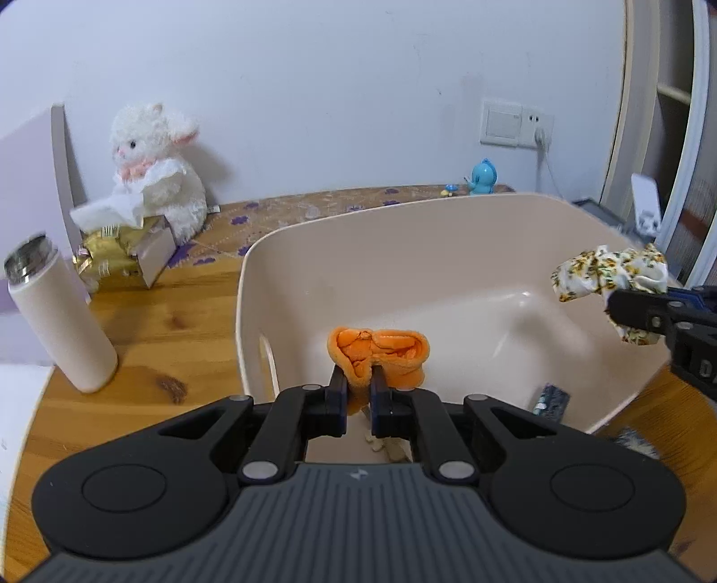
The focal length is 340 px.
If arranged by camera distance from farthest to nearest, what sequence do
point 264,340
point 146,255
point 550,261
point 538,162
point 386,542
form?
point 538,162, point 146,255, point 550,261, point 264,340, point 386,542

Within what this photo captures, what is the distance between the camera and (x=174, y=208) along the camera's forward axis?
43.1cm

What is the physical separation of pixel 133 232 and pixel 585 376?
0.539 metres

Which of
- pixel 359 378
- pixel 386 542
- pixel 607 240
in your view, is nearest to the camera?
pixel 386 542

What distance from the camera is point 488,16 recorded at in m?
0.404

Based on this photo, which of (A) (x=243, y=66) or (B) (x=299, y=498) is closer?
(B) (x=299, y=498)

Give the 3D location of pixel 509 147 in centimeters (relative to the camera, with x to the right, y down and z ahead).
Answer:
(29.9, -28.7, 57.5)

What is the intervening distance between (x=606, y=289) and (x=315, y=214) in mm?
437

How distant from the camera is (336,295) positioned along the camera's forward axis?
0.282 metres

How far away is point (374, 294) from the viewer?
29.5 centimetres

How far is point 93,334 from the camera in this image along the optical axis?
241 millimetres

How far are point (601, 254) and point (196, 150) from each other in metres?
0.582

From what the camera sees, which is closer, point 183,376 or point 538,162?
point 183,376

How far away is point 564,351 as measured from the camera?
277mm

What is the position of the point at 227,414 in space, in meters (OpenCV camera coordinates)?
(-0.036, 0.033, 0.081)

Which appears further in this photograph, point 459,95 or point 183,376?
point 459,95

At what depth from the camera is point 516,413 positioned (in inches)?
3.22

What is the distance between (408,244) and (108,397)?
1.049ft

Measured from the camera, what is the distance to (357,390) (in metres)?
0.132

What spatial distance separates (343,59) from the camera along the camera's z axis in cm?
44.2

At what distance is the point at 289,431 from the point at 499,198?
276 millimetres

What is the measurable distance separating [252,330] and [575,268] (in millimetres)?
188

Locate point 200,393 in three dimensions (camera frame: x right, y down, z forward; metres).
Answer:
(-0.138, 0.089, 0.257)
